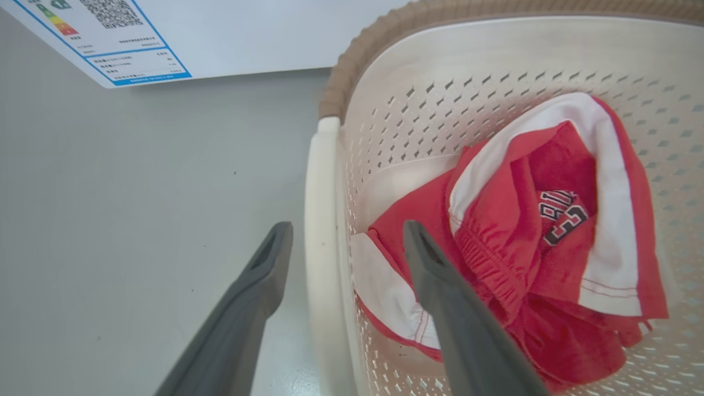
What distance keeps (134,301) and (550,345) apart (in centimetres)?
33.7

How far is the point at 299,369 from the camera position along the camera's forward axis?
0.229 metres

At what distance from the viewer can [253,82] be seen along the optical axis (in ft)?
0.917

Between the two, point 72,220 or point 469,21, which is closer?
point 469,21

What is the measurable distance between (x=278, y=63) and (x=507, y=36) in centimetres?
17.8

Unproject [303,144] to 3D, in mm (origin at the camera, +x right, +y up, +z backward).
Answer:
(-47, 51, -271)

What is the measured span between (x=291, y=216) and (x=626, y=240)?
249mm

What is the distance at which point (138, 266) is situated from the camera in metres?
0.240

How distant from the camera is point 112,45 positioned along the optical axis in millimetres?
202

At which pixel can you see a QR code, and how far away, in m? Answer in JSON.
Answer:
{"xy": [112, 10], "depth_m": 0.176}

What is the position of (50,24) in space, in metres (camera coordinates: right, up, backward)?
(-0.201, 0.116, -0.175)

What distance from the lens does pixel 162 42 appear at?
208 mm

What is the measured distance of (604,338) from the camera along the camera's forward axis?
18.3 cm

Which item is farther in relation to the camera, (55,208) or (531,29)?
(55,208)

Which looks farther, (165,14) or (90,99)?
(90,99)

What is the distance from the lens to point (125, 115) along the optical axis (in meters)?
0.265

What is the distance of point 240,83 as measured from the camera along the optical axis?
27.9cm

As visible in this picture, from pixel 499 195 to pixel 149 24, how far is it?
0.273 metres
